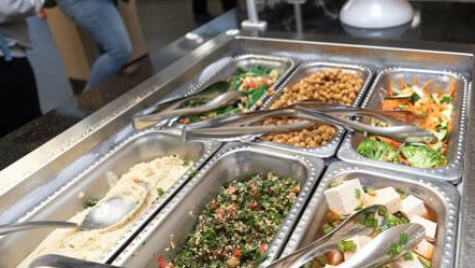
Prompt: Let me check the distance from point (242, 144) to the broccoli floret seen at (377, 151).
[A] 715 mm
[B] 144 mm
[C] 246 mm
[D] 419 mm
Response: [B] 144 mm

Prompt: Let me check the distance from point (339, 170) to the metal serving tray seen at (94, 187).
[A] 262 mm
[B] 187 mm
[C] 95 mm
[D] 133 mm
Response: [A] 262 mm

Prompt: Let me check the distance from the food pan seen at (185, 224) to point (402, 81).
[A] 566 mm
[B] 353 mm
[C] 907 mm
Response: [B] 353 mm

